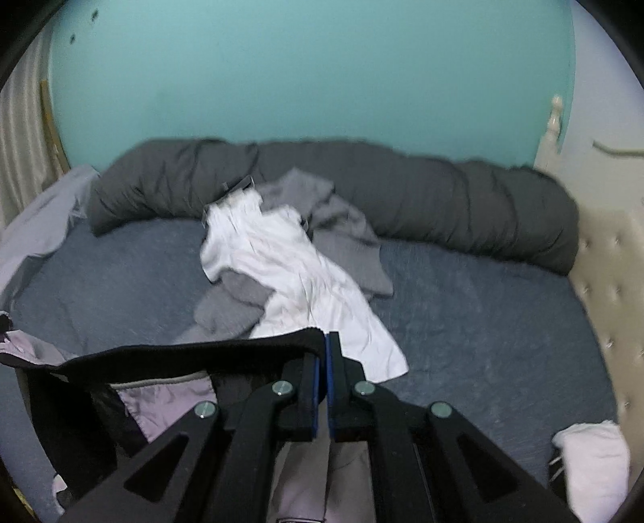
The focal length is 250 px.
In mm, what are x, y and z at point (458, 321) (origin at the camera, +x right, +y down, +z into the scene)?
(286, 95, 455)

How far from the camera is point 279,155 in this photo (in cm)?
67.0

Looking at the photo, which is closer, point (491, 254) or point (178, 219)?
point (491, 254)

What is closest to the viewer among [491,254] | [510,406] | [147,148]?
[510,406]

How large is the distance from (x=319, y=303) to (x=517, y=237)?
0.54m

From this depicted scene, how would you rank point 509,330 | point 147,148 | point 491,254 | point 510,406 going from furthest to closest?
point 147,148 → point 491,254 → point 509,330 → point 510,406

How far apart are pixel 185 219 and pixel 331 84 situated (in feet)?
2.15

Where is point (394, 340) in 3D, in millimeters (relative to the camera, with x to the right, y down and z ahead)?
(134, 118, 432)

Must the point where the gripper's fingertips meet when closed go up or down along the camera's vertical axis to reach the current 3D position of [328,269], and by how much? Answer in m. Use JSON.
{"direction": "up", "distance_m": 0.049}

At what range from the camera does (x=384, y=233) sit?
614mm

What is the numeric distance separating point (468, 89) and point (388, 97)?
11.78 inches

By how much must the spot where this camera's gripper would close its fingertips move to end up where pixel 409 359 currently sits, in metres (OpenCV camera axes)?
(0.156, 0.111, 0.273)

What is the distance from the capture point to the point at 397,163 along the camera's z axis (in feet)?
2.08

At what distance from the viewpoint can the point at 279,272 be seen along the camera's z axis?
1.534 feet

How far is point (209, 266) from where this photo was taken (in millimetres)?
498

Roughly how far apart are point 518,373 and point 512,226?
368mm

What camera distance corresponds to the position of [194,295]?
0.49 metres

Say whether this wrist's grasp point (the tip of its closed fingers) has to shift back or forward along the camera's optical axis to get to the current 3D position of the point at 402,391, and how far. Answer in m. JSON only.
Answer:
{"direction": "forward", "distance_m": 0.231}

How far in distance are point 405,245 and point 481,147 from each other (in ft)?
1.81

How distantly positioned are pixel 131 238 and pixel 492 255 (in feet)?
3.59

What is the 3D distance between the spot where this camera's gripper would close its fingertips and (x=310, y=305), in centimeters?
32.4

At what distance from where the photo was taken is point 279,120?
2.495 ft

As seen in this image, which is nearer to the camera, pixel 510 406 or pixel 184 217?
pixel 510 406

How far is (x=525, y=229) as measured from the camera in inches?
18.75

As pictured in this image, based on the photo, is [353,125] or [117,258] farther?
[353,125]

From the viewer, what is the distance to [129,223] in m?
0.68

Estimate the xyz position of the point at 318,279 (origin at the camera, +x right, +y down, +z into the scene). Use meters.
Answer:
(-0.005, 0.007, 0.459)
